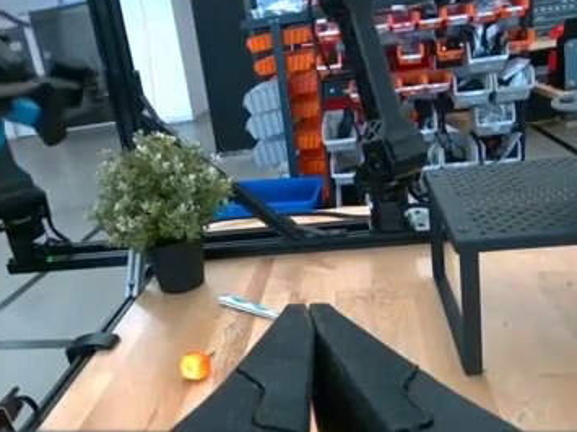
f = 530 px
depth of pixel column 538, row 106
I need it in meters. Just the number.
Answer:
2.23
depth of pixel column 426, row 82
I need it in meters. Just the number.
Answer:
2.27
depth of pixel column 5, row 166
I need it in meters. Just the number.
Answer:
0.79
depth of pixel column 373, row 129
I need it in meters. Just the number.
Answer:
0.74
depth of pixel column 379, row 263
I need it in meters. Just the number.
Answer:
0.73
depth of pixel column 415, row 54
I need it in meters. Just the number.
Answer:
2.27
